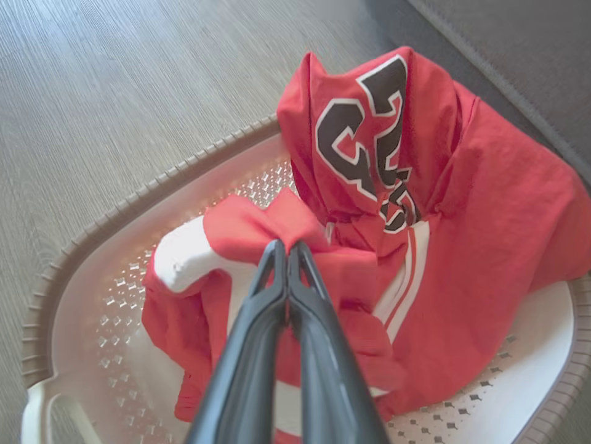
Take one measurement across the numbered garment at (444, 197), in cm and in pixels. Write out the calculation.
True span ≈ 20.2 cm
Endpoints: (391, 52), (499, 344)
Apparent span = √((499 - 391)² + (344 - 52)²) = 311 px
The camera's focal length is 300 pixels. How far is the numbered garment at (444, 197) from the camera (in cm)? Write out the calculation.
Distance = focal length · true span / apparent span = 300 · 20.2 / 311 = 19.5 cm
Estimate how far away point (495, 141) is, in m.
0.180
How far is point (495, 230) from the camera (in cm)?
18.6
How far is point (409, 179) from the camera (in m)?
0.222
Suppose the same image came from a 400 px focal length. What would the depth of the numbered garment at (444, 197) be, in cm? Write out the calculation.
Distance = focal length · true span / apparent span = 400 · 20.2 / 311 = 26.0 cm
